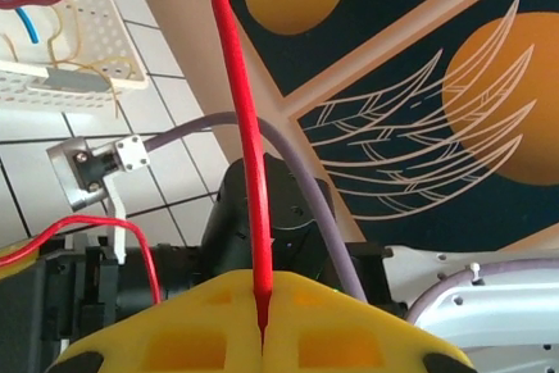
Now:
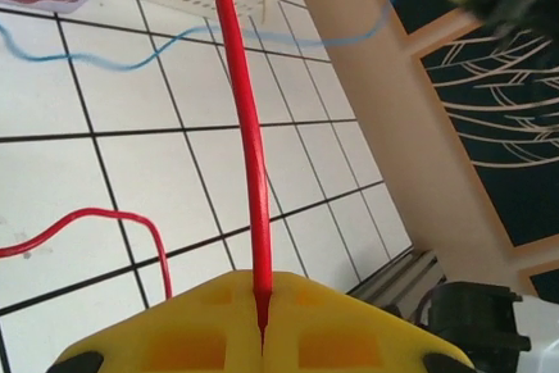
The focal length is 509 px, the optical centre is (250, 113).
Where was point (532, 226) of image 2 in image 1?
hidden
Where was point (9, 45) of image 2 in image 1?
out of view
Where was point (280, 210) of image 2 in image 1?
hidden
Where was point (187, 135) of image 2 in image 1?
hidden
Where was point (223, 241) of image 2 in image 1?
hidden
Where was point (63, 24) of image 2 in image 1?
out of view
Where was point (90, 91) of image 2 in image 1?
out of view
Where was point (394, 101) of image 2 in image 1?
hidden
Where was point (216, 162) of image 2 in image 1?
hidden
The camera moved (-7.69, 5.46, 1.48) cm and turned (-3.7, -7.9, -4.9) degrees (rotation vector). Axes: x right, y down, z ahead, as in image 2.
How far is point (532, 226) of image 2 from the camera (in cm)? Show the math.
In image 1: hidden, so can't triangulate
Estimated depth ≈ 70.9 cm
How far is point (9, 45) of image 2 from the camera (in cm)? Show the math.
In image 1: out of view, so can't triangulate
Estimated depth ≈ 35.1 cm
